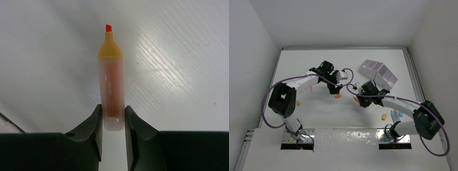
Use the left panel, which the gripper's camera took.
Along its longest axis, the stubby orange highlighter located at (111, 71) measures 3.9 inches.
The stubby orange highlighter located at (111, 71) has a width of 0.8 inches.
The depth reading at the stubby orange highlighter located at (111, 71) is 4.6 inches.
